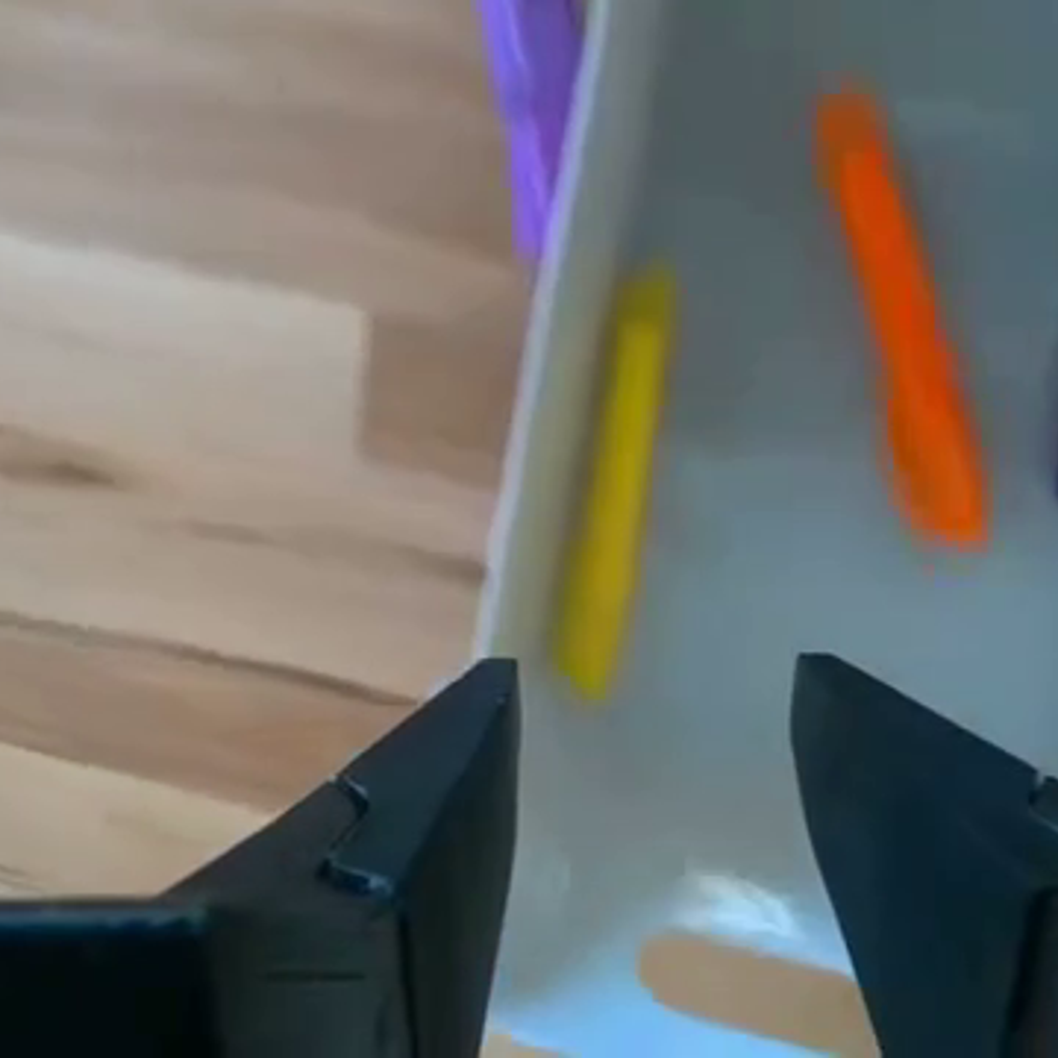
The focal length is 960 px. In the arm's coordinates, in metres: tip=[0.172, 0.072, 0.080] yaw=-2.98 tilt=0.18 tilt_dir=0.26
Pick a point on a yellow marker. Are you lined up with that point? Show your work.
Yellow marker: pixel (606, 559)
Going straight down, the gripper lands at: (713, 453)
Error right in the image: about -0.021 m
Error up in the image: about -0.023 m
Image right, in the arm's axes = (cos(yaw), sin(yaw)) = (cos(-2.98), sin(-2.98)) = (-0.987, -0.161)
Image up, in the arm's axes = (-sin(yaw), cos(yaw)) = (0.161, -0.987)
Move = error right * image right + error up * image up = -0.021 * (-0.987, -0.161) + (-0.023) * (0.161, -0.987) = (0.017, 0.026) m
New position = tip + move = (0.172, 0.072) + (0.017, 0.026) = (0.189, 0.098) m
Distance to move = sqrt(0.017^2 + 0.026^2) = 0.031 m
Lined up (within 0.02 m)? 0.031 >= 0.02, so no
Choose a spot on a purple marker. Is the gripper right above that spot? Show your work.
Purple marker: pixel (536, 42)
Going straight down, the gripper lands at: (713, 453)
Error right in the image: about -0.036 m
Error up in the image: about 0.077 m
Image right, in the arm's axes = (cos(yaw), sin(yaw)) = (cos(-2.98), sin(-2.98)) = (-0.987, -0.161)
Image up, in the arm's axes = (-sin(yaw), cos(yaw)) = (0.161, -0.987)
Move = error right * image right + error up * image up = -0.036 * (-0.987, -0.161) + 0.077 * (0.161, -0.987) = (0.048, -0.070) m
New position = tip + move = (0.172, 0.072) + (0.048, -0.070) = (0.220, 0.002) m
Distance to move = sqrt(0.048^2 + (-0.070)^2) = 0.085 m
Lined up (within 0.02 m)? 0.085 >= 0.02, so no
